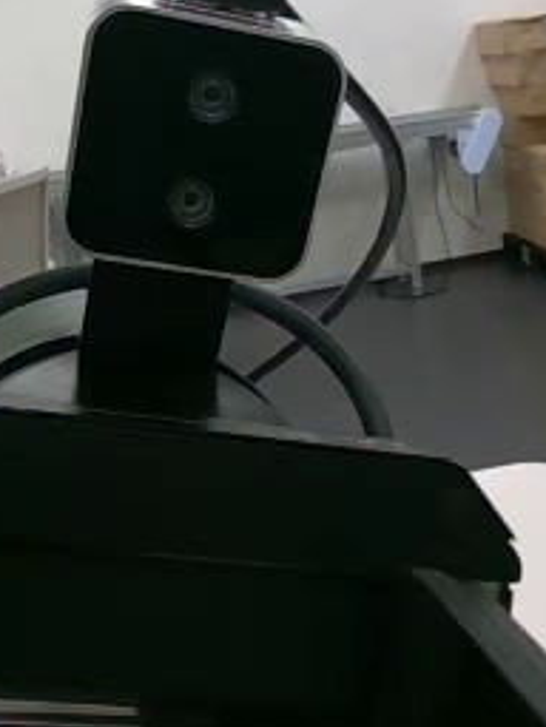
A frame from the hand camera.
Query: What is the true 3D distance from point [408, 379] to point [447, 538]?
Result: Roughly 406.6 centimeters in a straight line.
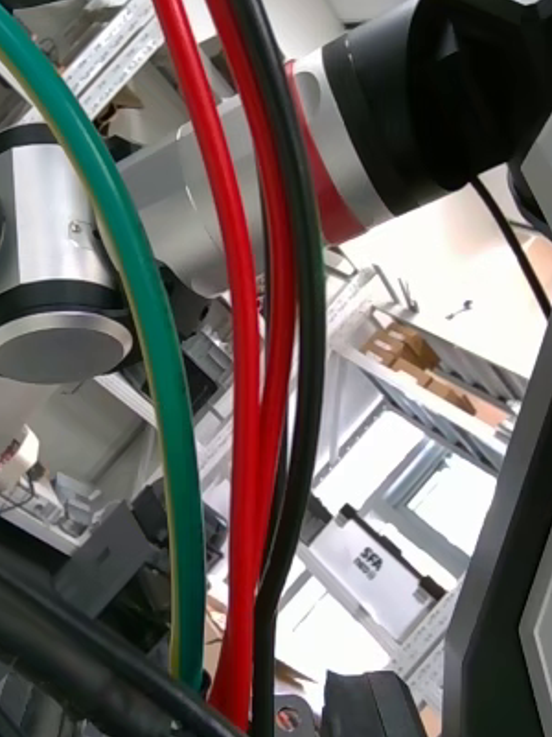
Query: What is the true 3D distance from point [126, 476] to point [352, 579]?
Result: Roughly 110.3 centimeters in a straight line.
